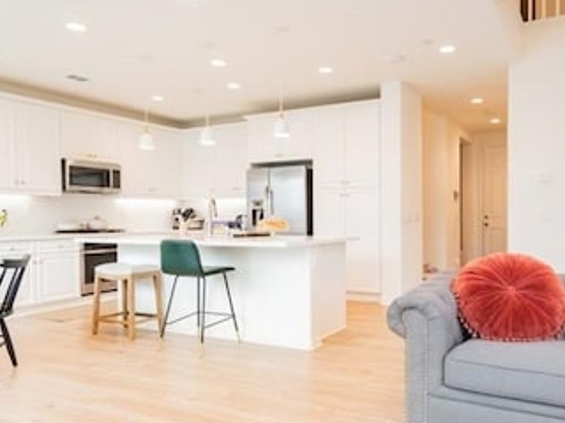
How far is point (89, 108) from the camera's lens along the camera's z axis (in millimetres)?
7014

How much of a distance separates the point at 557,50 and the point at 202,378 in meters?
4.36

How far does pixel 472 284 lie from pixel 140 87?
5050 mm

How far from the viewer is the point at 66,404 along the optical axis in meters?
2.95

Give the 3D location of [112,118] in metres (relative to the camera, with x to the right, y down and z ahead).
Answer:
(-2.27, -1.28, 6.84)

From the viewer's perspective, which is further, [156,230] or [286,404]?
[156,230]

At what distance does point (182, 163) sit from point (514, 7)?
5.55 metres

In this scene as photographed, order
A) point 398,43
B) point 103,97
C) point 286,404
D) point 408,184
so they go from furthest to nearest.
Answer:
point 103,97 → point 408,184 → point 398,43 → point 286,404

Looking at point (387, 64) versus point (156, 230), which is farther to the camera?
point (156, 230)

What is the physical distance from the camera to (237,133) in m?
7.36

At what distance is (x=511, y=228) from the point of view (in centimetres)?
451

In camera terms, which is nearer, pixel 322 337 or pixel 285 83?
pixel 322 337

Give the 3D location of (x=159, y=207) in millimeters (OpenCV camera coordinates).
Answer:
(-1904, -68, 7898)

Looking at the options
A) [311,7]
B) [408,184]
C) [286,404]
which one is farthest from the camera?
[408,184]

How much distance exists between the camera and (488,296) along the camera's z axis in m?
2.25

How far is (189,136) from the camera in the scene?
26.1ft

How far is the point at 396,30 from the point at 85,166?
174 inches

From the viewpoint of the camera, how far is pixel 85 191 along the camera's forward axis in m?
6.42

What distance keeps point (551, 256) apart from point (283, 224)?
8.72ft

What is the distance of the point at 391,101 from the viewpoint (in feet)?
18.0

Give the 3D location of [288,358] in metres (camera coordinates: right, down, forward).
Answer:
(0.08, 1.15, 3.62)

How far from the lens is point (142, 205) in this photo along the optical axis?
7.66m

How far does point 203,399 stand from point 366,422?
1021 millimetres
